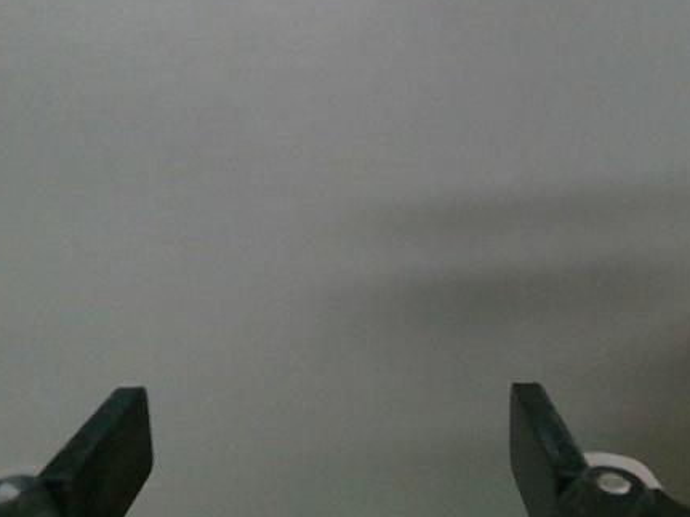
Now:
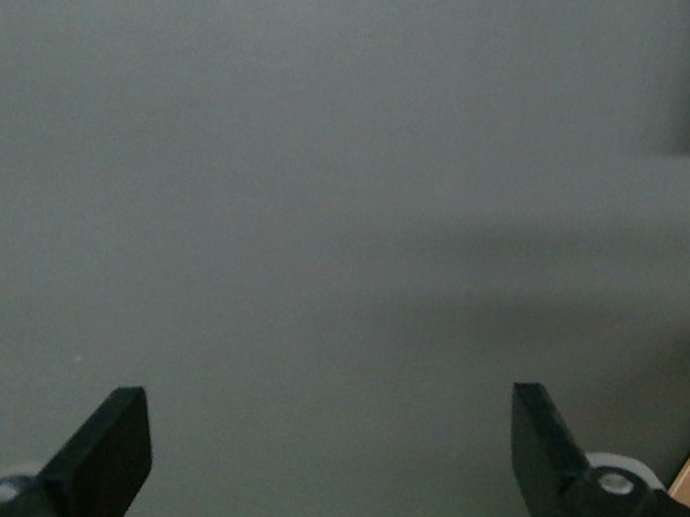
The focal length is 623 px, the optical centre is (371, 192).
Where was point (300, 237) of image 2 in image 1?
[351, 238]
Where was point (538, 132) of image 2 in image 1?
[590, 109]
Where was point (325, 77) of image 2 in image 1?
[367, 70]
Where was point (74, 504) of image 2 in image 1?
on the gripper
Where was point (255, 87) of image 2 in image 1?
[294, 86]
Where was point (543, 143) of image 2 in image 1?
[595, 120]
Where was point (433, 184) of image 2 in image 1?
[485, 172]
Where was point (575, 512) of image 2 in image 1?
on the gripper
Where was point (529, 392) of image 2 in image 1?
on the gripper
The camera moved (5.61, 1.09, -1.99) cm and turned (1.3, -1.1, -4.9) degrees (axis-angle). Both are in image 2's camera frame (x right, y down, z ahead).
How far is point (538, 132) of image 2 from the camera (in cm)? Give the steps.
In image 1: (590, 109)
Lens distortion: small
Without the rotation = (590, 109) rotated by (-1.3, 1.1, 4.9) degrees = (609, 142)
Disparity in x = 609 - 538 = 71 px
Pixels from centre = 609 - 371 = 238 px
Depth = (focal length × move right - pixels from centre × move ahead) / disparity = (623 × 5.61 - 238 × (-1.99)) / 71 = (3495.03 - (-473.62)) / 71 = 3968.65 / 71 = 55.9 cm
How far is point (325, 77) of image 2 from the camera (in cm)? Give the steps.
In image 1: (367, 70)
Lens distortion: small
Without the rotation = (367, 70) rotated by (-1.3, 1.1, 4.9) degrees = (389, 85)
Disparity in x = 389 - 325 = 64 px
Pixels from centre = 389 - 371 = 18 px
Depth = (focal length × move right - pixels from centre × move ahead) / disparity = (623 × 5.61 - 18 × (-1.99)) / 64 = (3495.03 - (-35.82)) / 64 = 3530.85 / 64 = 55.2 cm
